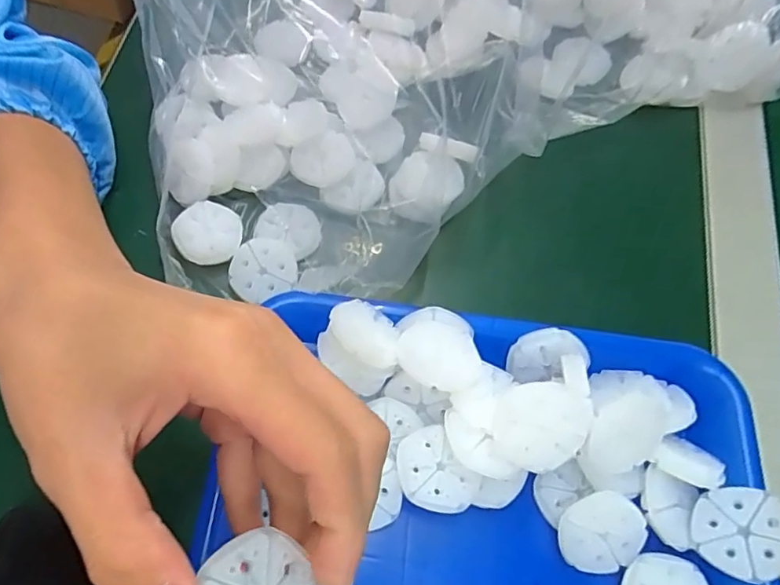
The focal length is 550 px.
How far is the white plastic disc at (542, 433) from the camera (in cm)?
23.7
